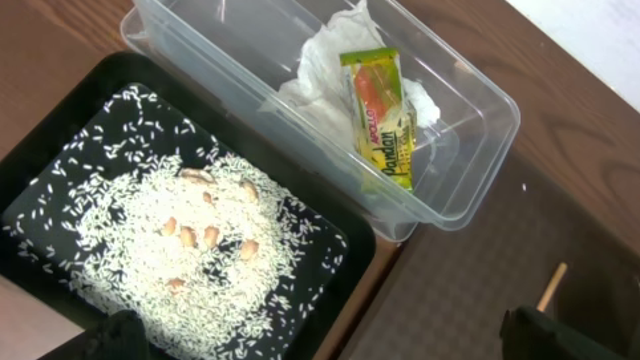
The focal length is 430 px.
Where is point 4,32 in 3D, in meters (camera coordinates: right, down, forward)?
(-0.267, -0.125, 0.362)

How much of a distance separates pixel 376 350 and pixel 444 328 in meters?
0.07

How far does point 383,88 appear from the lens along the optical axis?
0.39 m

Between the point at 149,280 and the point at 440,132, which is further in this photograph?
the point at 440,132

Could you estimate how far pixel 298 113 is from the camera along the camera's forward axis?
0.32m

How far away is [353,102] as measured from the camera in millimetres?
402

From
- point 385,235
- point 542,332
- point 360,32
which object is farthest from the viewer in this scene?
point 385,235

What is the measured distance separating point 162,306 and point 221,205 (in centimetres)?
9.5

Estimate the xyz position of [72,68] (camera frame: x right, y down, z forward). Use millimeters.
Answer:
(-214, -96, 371)

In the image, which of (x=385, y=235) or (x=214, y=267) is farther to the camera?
(x=385, y=235)

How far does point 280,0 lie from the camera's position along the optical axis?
0.43 meters

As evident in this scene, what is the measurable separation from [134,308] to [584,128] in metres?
0.53

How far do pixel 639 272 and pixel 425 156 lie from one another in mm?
305

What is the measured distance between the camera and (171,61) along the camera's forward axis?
0.38 metres

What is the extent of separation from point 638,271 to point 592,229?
0.252ft

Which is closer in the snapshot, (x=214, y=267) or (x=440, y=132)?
(x=214, y=267)

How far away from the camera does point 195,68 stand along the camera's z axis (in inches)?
13.79

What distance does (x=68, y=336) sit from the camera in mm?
329

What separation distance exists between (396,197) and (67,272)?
10.33 inches

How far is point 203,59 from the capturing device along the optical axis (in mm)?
319

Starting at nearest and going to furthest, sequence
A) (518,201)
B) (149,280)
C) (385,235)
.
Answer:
(149,280), (385,235), (518,201)

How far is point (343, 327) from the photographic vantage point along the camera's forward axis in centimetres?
38.9

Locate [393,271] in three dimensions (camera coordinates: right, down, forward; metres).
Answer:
(0.070, 0.087, 0.411)
